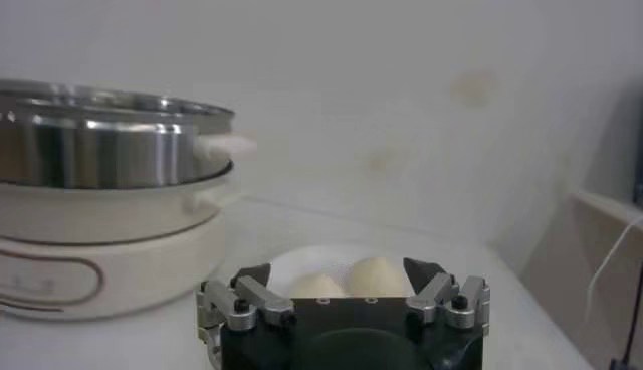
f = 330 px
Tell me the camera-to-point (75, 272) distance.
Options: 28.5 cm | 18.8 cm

28.5 cm

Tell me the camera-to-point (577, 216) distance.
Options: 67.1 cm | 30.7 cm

67.1 cm

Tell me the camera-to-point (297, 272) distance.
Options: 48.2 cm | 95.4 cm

48.2 cm

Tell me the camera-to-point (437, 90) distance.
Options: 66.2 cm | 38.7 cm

66.2 cm

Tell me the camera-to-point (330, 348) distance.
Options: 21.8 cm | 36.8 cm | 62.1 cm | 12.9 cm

12.9 cm

